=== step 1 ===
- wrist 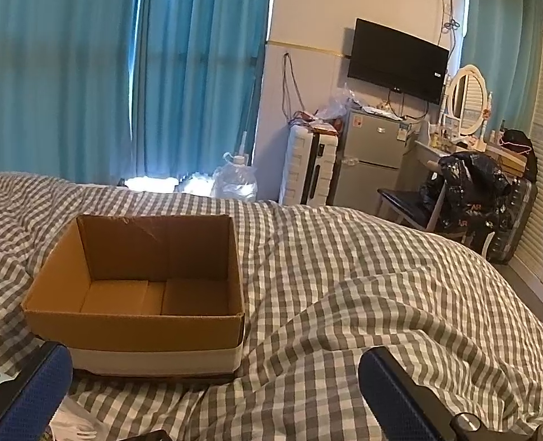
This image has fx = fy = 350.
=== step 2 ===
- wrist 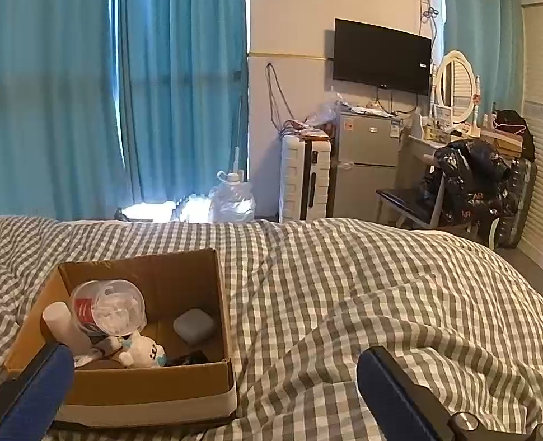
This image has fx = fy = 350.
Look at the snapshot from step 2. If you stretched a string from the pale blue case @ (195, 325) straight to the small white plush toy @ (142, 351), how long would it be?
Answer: Roughly 0.09 metres
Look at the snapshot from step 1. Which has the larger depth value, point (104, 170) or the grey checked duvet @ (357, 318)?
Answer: Point (104, 170)
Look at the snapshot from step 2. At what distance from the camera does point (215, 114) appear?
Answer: Roughly 2.35 metres
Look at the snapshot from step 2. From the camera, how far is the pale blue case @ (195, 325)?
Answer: Roughly 0.42 metres
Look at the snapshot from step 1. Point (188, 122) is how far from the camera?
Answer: Roughly 2.39 metres
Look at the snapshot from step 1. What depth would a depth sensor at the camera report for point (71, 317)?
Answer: Roughly 0.27 metres
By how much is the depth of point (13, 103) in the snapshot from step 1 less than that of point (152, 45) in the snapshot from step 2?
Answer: 1.11 metres
